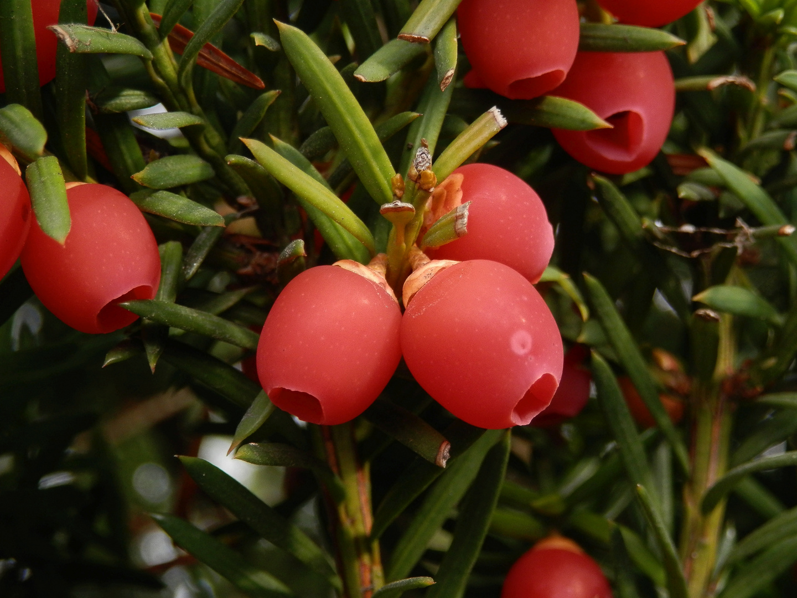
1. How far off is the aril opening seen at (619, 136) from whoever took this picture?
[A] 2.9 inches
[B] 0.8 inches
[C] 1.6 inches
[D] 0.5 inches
[A] 2.9 inches
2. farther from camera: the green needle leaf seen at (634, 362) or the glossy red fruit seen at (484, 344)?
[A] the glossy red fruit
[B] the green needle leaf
[B] the green needle leaf
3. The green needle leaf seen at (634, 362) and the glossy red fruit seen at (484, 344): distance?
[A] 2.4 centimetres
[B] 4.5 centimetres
[A] 2.4 centimetres
